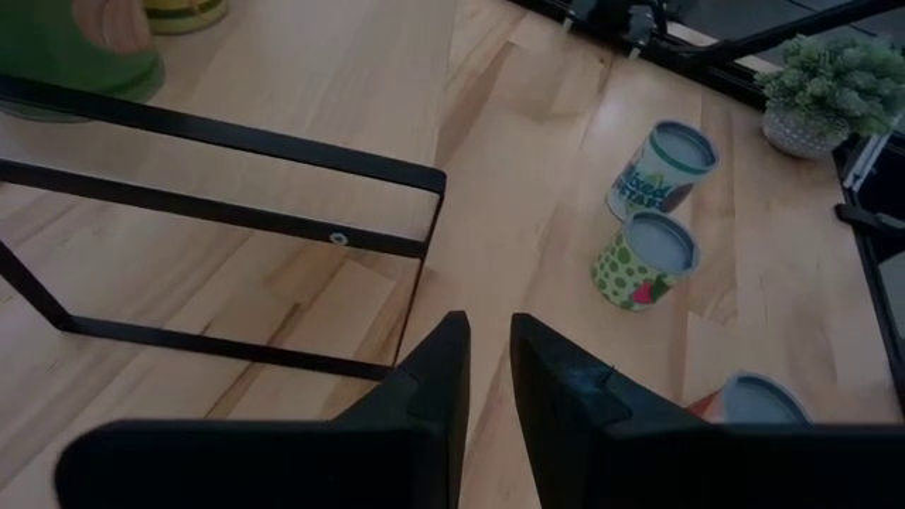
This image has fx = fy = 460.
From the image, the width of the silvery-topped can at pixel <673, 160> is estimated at 6.0 cm.
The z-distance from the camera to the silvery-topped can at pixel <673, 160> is 38.6 cm.
